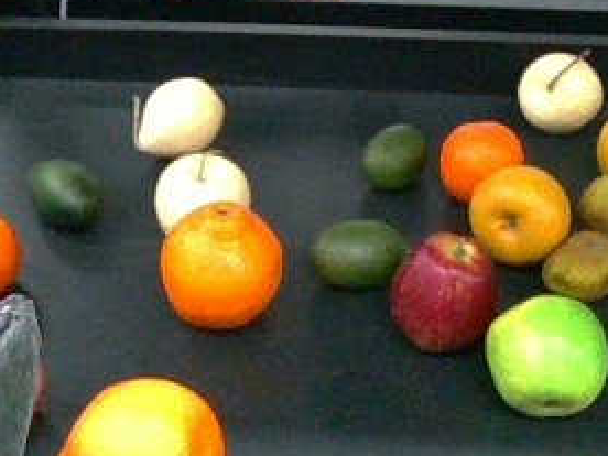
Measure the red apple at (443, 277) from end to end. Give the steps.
Actual span ≈ 8.9 cm
Edges: (443, 232), (443, 351)
Apparent span = 351 - 232 = 119 px
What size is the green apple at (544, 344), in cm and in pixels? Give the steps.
Actual span ≈ 8.2 cm
Edges: (529, 297), (568, 414)
Apparent span = sqrt((568 - 529)^2 + (414 - 297)^2) = 123 px
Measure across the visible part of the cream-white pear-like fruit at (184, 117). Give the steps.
Actual span ≈ 9.1 cm
Edges: (135, 117), (223, 117)
Apparent span = 223 - 135 = 88 px
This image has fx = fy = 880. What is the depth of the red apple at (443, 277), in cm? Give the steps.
Distance from the camera = focal length * actual span / apparent span = 880 * 8.9 / 119 = 65.8 cm
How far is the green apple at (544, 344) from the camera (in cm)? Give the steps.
Distance from the camera = focal length * actual span / apparent span = 880 * 8.2 / 123 = 58.7 cm
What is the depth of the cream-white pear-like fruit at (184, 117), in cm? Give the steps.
Distance from the camera = focal length * actual span / apparent span = 880 * 9.1 / 88 = 91.0 cm
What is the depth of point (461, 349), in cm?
67.5
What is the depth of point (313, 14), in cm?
113.6
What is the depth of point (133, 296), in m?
0.730
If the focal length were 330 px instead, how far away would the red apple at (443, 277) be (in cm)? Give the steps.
Distance from the camera = focal length * actual span / apparent span = 330 * 8.9 / 119 = 24.7 cm
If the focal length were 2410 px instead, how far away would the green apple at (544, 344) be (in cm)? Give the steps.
Distance from the camera = focal length * actual span / apparent span = 2410 * 8.2 / 123 = 160.7 cm
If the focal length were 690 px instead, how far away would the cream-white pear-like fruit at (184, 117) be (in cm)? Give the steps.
Distance from the camera = focal length * actual span / apparent span = 690 * 9.1 / 88 = 71.4 cm
